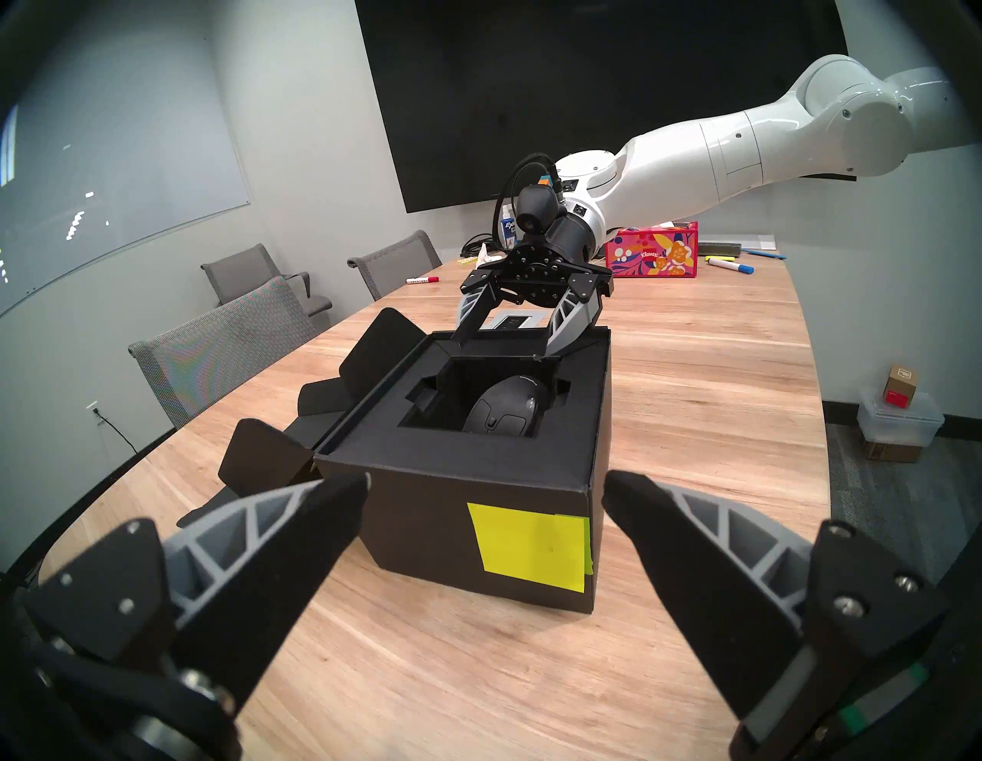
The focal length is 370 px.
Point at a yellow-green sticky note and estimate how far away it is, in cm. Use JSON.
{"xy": [534, 546], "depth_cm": 24.4}
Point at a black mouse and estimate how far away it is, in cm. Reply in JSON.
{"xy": [505, 408], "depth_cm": 33.7}
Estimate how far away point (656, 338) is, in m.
0.66
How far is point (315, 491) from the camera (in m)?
0.09
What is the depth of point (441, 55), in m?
1.19
